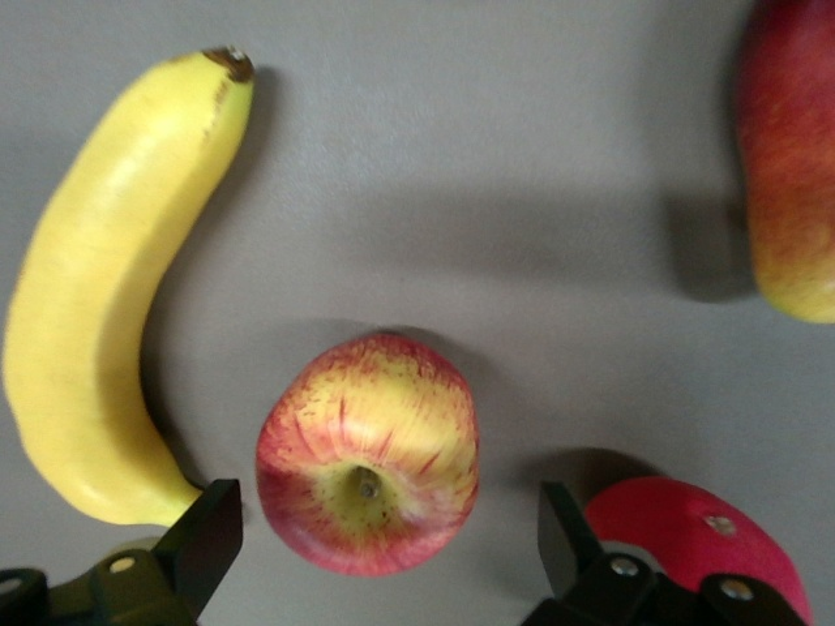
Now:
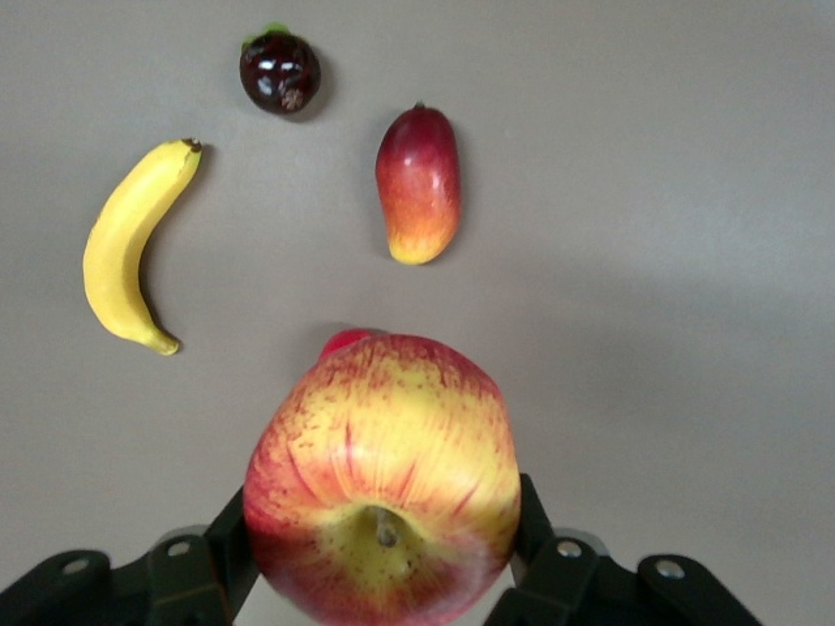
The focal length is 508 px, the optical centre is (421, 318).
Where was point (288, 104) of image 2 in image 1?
out of view
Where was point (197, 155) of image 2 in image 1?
[245, 92]
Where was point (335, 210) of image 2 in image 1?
[581, 198]
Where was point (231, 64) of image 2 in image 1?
out of view
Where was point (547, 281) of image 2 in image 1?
out of view
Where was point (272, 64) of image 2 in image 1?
out of view
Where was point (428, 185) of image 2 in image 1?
out of view
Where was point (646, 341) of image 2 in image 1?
out of view
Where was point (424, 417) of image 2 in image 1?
moved
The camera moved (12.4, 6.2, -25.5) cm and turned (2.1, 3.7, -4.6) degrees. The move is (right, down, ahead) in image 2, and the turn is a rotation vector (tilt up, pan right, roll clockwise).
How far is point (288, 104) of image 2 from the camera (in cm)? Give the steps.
In image 1: out of view, so can't triangulate
Depth by eye ≈ 38.8 cm
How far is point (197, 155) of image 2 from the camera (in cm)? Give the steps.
In image 1: (245, 92)
Lens distortion: small
Corrected for the turn = (245, 92) rotated by (-2.1, -3.7, 4.6) degrees = (229, 94)
Disparity in y = 94 - 155 = -61 px
Pixels from centre = 94 - 318 = -224 px
Depth = (focal length · move down - pixels from centre · move ahead) / disparity = (508 · 6.2 - (-224) · (-25.5)) / (-61) = (3149.6 - 5712) / (-61) = -2562.4 / (-61) = 42.0 cm
